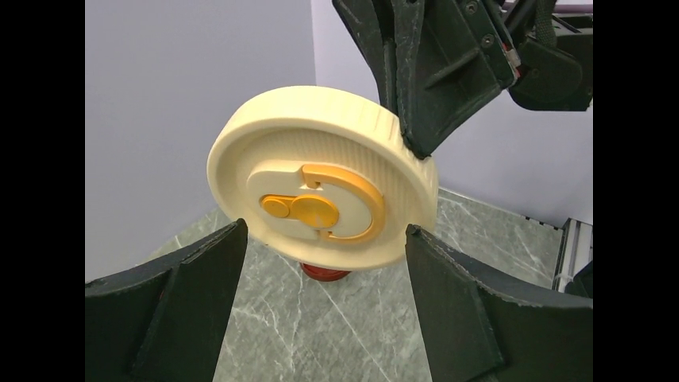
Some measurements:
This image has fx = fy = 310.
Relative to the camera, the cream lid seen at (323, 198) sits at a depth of 145 millimeters.
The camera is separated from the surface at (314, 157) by 133 millimeters.
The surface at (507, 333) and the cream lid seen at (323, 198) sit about 97 millimeters from each other.
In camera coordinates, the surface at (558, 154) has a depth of 639 millimeters.
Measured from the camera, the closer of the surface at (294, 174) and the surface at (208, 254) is the surface at (208, 254).
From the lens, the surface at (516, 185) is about 726 millimeters away.
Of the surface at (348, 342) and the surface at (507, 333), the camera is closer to the surface at (507, 333).
